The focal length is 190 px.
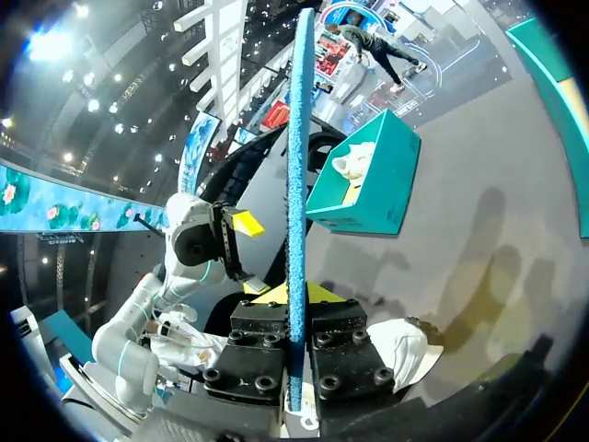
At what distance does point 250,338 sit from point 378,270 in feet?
1.334

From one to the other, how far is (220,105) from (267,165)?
5.541 m

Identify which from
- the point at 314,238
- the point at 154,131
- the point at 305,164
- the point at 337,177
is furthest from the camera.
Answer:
the point at 154,131

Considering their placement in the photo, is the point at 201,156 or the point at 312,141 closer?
the point at 312,141

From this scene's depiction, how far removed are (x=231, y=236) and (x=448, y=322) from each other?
372mm

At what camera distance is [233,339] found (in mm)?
63

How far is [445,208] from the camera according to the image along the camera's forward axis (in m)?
0.302

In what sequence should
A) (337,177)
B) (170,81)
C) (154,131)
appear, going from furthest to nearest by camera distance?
(154,131), (170,81), (337,177)

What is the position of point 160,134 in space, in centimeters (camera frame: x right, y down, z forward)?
(-447.0, -250.3, 480.2)

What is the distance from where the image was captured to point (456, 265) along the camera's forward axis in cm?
23.1

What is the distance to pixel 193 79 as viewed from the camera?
15.263 feet

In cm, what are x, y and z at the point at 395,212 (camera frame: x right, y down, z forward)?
(21.8, 0.0, 40.5)

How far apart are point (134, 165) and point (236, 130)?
377.7cm

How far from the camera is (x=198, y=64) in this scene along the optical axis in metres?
4.369

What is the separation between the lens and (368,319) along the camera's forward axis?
0.352 meters

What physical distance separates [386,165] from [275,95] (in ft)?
25.633

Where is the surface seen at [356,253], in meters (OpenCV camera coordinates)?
(0.163, 0.117, 0.527)

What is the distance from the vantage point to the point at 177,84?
4.189 meters

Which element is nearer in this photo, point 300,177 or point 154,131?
point 300,177

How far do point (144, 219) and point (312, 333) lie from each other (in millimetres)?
7607

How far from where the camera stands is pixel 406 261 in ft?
1.134

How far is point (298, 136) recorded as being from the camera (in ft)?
0.224
